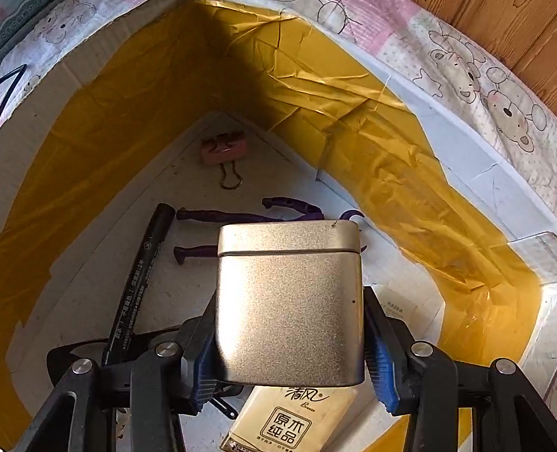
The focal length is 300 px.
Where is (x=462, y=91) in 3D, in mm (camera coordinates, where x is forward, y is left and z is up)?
(222, -176, 129)

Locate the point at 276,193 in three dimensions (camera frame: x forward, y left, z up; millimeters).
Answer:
(194, 1, 21)

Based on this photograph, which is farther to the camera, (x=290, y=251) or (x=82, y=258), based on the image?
(x=82, y=258)

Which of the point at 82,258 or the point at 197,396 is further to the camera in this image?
the point at 82,258

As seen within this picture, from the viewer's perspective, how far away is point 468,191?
9.6 cm

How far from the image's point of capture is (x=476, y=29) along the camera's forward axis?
0.224 metres

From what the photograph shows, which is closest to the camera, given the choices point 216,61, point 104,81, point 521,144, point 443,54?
point 104,81

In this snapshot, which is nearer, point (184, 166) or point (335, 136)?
point (335, 136)

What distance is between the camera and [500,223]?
0.092m

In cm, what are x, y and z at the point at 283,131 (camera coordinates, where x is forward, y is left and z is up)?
(16.9, -0.2, 5.6)

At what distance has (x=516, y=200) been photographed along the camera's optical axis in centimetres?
7.8

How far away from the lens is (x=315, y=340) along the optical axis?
3.17 inches

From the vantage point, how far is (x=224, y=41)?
0.414 feet

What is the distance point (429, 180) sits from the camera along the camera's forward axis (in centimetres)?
11.0

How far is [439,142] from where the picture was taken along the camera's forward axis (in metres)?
0.090

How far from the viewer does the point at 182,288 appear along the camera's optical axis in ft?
0.598

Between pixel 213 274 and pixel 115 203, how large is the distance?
84 millimetres

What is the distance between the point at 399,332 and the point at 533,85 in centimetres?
35.3

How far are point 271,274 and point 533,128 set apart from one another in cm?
31.7

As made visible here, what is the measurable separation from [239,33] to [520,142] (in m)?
0.272

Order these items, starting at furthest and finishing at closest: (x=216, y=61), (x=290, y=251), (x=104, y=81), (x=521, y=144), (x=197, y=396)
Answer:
(x=521, y=144) > (x=216, y=61) > (x=104, y=81) > (x=290, y=251) > (x=197, y=396)

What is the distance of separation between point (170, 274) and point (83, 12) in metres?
0.388

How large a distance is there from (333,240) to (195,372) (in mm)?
56
